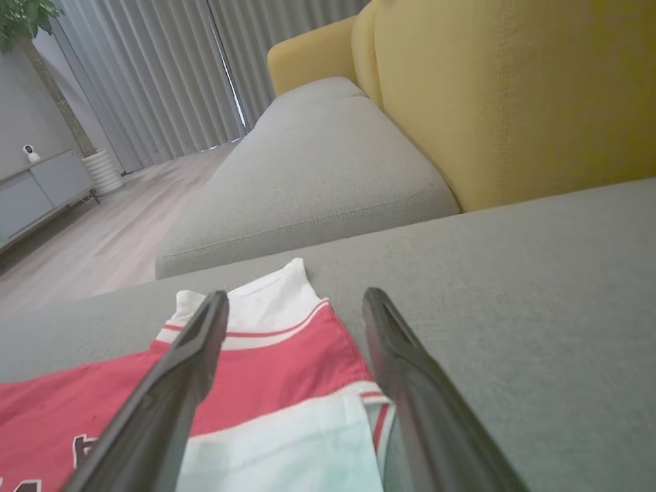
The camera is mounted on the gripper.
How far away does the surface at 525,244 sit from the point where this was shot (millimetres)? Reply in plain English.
In camera coordinates, the surface at 525,244 has a depth of 292 millimetres.
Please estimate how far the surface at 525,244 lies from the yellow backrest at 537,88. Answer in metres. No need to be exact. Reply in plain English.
Measured in 3D, the distance from the surface at 525,244 to the yellow backrest at 537,88 is 0.23 metres.
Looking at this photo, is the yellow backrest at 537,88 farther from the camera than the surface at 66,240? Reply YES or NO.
NO
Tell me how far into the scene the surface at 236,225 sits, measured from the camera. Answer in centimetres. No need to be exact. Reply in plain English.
From the viewpoint of this photo, the surface at 236,225 is 58 centimetres away.
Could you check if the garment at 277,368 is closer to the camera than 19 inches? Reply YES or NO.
YES
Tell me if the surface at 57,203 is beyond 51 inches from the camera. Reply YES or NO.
YES
